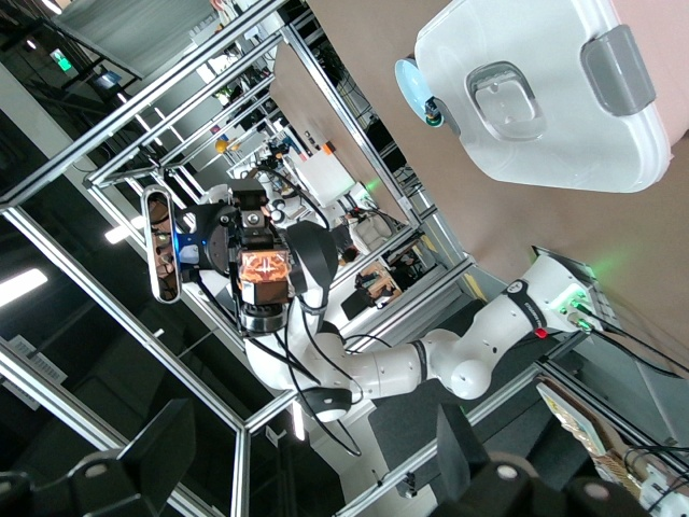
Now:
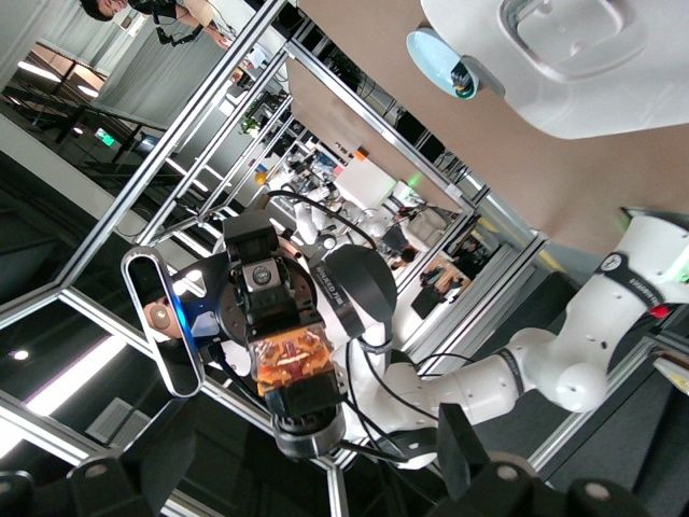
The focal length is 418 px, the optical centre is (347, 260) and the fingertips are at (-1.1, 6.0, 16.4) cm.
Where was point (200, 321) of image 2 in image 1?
[184, 252]
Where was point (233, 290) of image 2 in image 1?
[223, 229]
